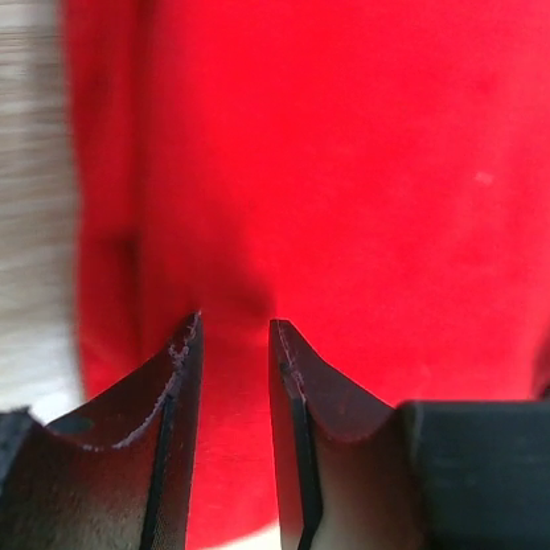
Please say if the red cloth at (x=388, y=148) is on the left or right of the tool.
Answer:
right
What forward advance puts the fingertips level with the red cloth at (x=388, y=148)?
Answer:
~5.9 centimetres
